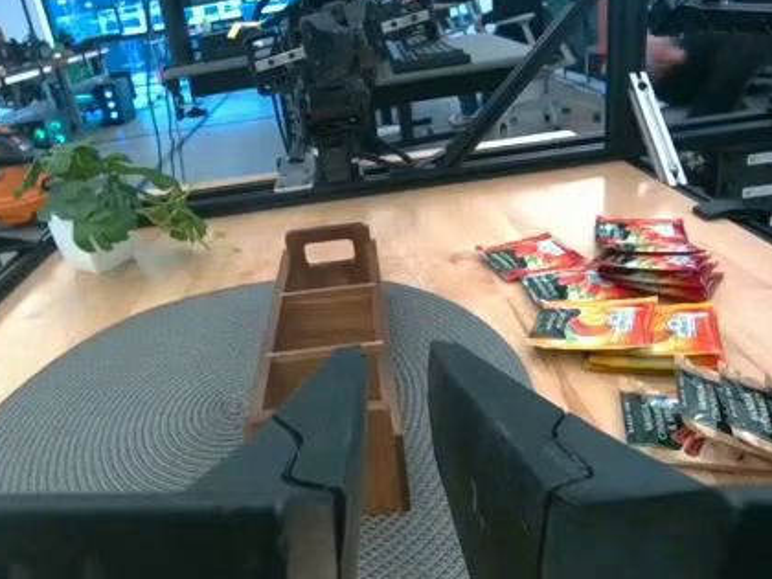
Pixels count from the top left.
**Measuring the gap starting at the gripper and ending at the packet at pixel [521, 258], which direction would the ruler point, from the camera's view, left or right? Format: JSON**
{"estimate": "right"}

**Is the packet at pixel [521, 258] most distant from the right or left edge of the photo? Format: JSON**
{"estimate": "left"}

